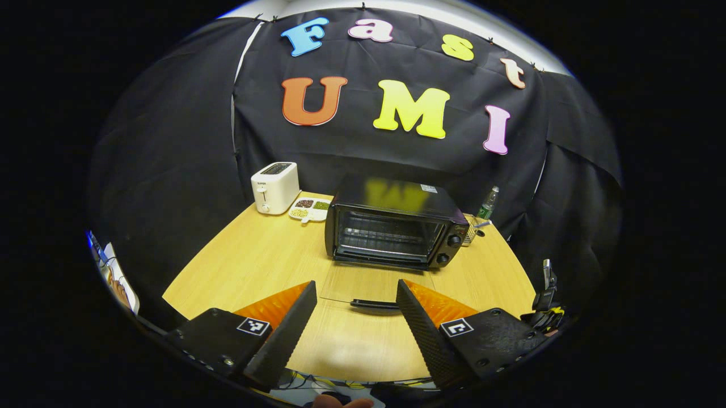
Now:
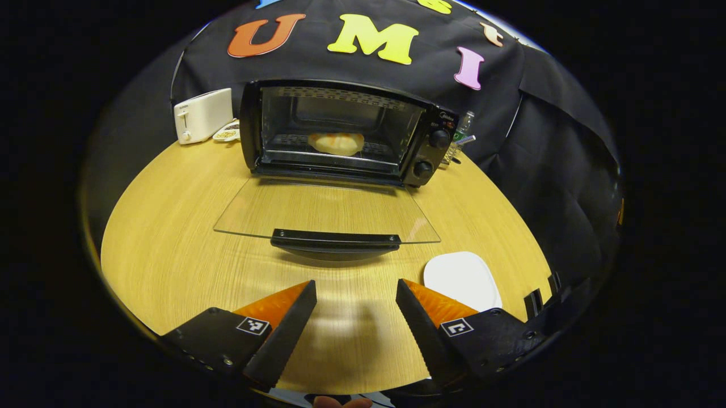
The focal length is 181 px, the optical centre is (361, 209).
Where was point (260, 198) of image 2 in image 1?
[336, 275]
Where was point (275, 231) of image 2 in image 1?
[351, 300]
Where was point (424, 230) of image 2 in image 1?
hidden
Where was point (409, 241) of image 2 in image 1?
hidden
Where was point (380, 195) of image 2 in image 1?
[412, 275]
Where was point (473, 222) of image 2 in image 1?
[477, 291]
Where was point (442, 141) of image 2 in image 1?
[456, 244]
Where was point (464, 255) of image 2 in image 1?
hidden
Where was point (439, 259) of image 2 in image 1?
hidden
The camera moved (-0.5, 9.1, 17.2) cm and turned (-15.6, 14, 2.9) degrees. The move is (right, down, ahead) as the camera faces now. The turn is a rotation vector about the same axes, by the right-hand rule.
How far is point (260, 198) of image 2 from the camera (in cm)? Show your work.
In image 1: (336, 275)
Lens distortion: too large to triangulate
Estimated depth ≈ 23.5 cm
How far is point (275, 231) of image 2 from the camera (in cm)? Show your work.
In image 1: (351, 300)
Lens distortion: too large to triangulate
Estimated depth ≈ 17.3 cm
